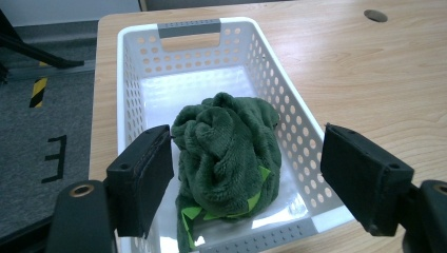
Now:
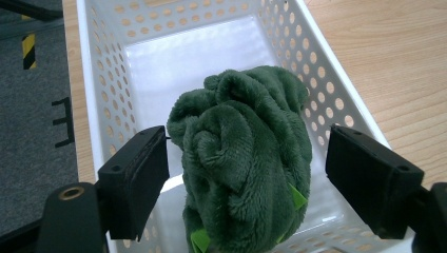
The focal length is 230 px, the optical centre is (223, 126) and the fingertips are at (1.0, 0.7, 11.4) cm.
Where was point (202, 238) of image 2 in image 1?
[192, 210]
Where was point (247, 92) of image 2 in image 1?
[232, 104]
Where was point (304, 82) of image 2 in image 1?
[276, 109]
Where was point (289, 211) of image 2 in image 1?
[257, 178]
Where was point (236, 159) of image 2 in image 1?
[221, 134]
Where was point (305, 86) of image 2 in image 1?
[277, 112]
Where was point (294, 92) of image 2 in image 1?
[268, 114]
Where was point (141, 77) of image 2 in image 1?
[152, 102]
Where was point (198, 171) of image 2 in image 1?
[195, 148]
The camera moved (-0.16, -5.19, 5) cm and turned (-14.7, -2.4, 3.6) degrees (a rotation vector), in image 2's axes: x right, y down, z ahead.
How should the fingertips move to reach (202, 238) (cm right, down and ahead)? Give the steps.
Match in image 1: (192, 210)
Lens distortion: small
Without the rotation = (192, 210) rotated by (14.7, 2.4, -3.6) degrees = (207, 149)
Shift in y = 149 - 238 = -89 px
Pixels from centre = 149 - 126 = 23 px
Depth = (focal length · move down - pixels from centre · move ahead) / shift = (230 · (-5.19) - 23 · 5) / (-89) = (-1193.7 - 115) / (-89) = -1308.7 / (-89) = 14.7 cm
Right of the camera = (x - centre x) · depth / focal length = (202 - 223) · 14.7 / 230 = -1.3 cm
Down from the camera = (y - centre y) · depth / focal length = (238 - 126) · 14.7 / 230 = 7.2 cm
Offset = (right, down, depth) - fingertips = (-1.3, 7.2, 14.7) - (1.0, 0.7, 11.4) = (-2.3, 6.5, 3.3) cm
Between the fingers? no
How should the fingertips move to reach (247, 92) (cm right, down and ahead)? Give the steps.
Match in image 1: (232, 104)
Lens distortion: small
Without the rotation = (232, 104) rotated by (14.7, 2.4, -3.6) degrees = (239, 41)
Shift in y = 41 - 92 = -51 px
Pixels from centre = 41 - 126 = -85 px
Depth = (focal length · move down - pixels from centre · move ahead) / shift = (230 · (-5.19) - (-85) · 5) / (-51) = (-1193.7 - (-425)) / (-51) = -768.7 / (-51) = 15.1 cm
Right of the camera = (x - centre x) · depth / focal length = (247 - 223) · 15.1 / 230 = 1.6 cm
Down from the camera = (y - centre y) · depth / focal length = (92 - 126) · 15.1 / 230 = -2.2 cm
Offset = (right, down, depth) - fingertips = (1.6, -2.2, 15.1) - (1.0, 0.7, 11.4) = (0.6, -2.9, 3.7) cm
Between the fingers? no
